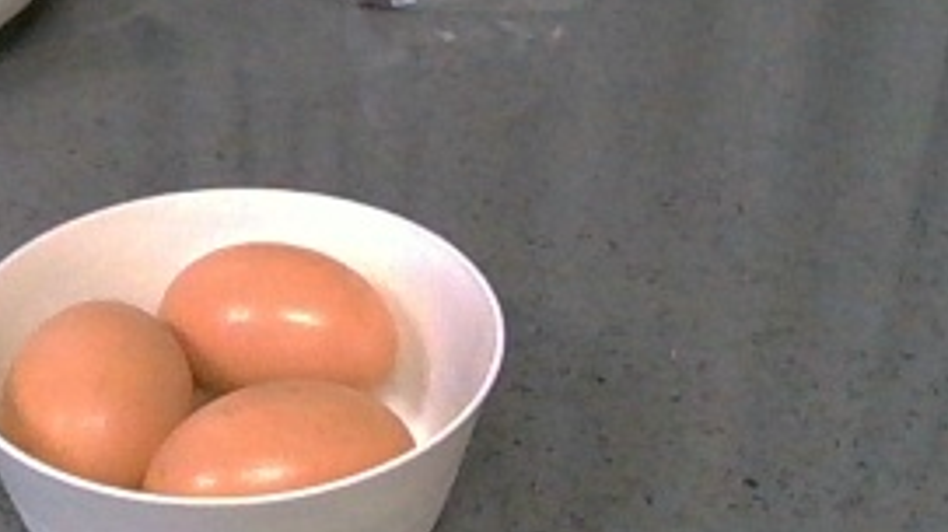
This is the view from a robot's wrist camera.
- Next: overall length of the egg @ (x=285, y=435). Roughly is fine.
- roughly 5 centimetres
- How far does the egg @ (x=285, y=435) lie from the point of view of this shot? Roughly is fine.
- roughly 28 centimetres
